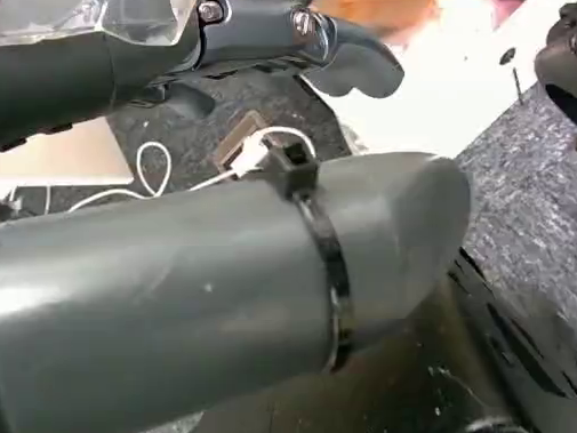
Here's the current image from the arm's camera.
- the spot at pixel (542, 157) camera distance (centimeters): 50.8
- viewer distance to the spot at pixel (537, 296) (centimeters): 48.8
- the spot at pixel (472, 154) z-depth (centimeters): 54.3
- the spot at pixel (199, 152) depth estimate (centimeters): 71.6
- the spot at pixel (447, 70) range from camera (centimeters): 44.9
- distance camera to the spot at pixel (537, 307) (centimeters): 48.7
